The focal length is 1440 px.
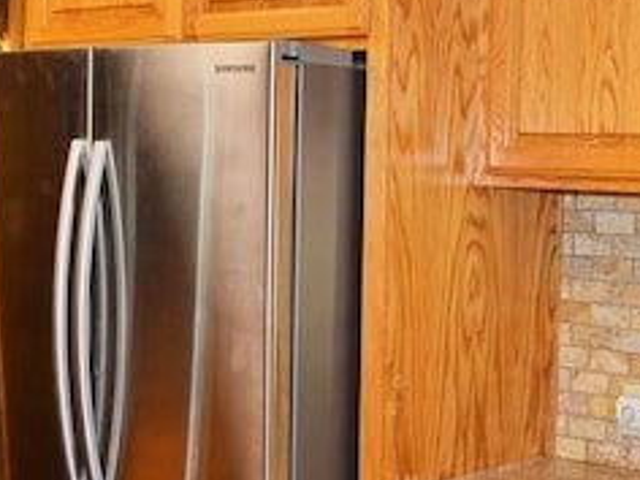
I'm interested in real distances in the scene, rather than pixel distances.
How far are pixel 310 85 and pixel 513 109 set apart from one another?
0.46m

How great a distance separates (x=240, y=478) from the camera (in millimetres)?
2675

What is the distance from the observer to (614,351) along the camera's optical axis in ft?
10.2

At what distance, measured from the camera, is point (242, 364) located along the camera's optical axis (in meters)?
2.66

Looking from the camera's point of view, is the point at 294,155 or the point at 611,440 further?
the point at 611,440

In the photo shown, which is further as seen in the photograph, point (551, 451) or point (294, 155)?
point (551, 451)

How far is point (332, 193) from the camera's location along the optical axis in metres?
2.71

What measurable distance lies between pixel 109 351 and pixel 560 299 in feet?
3.32

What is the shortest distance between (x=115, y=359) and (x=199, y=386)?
0.67ft

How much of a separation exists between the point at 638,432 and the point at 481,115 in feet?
2.57

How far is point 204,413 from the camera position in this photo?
271 centimetres

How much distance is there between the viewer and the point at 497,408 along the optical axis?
3041mm

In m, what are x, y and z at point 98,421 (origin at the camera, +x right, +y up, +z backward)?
(-0.43, -0.35, -2.85)

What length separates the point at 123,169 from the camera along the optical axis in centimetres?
281

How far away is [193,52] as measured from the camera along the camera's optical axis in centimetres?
270

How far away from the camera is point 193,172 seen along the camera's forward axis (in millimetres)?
2709

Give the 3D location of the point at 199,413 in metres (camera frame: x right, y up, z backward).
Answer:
(-0.22, -0.32, -2.72)

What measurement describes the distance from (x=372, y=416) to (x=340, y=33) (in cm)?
73

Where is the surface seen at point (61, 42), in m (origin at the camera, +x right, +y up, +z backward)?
(-0.57, 0.44, -3.29)

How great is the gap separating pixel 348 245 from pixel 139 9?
2.47 feet
